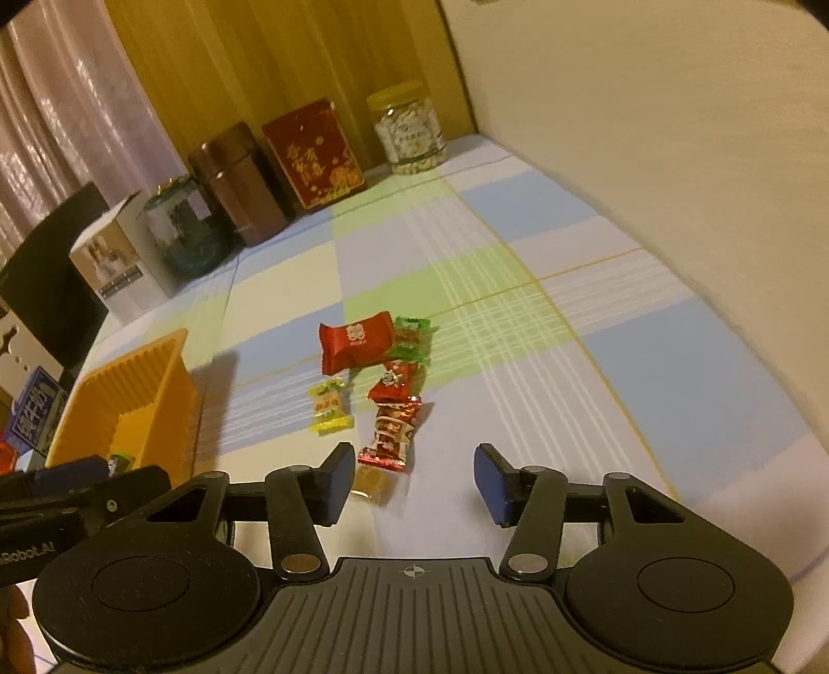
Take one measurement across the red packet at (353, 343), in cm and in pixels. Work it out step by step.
Real size ≈ 6.1 cm
Endpoints: (321, 350), (395, 335)
Size in the image = √((395 − 321)² + (350 − 335)²) = 76 px
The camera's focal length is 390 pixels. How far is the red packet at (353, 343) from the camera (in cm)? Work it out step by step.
Distance from the camera = focal length × real size / size in the image = 390 × 6.1 / 76 = 31.3 cm
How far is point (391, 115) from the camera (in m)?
0.49
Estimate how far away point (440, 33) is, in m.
0.48
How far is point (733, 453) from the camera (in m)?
0.17
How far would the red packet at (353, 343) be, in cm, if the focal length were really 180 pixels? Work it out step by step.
Distance from the camera = focal length × real size / size in the image = 180 × 6.1 / 76 = 14.4 cm
